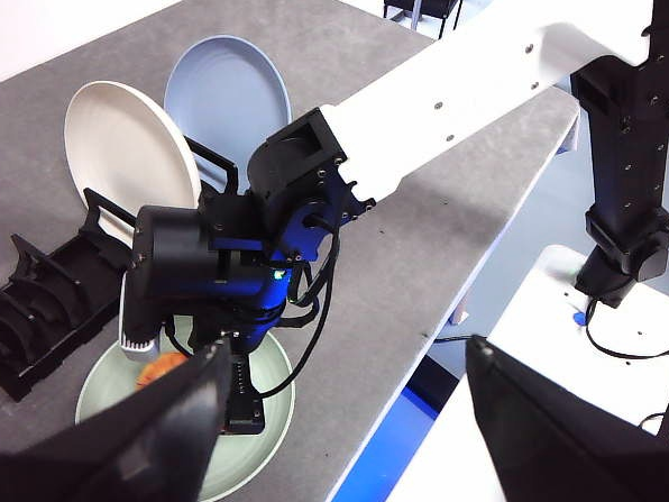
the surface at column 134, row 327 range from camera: 385 millimetres
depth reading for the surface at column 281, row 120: 630 millimetres
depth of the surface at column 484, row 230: 688 millimetres
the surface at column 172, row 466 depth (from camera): 96 millimetres
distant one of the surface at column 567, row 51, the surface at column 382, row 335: the surface at column 382, row 335
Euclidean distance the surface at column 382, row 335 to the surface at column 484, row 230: 223 millimetres
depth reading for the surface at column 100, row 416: 92 millimetres
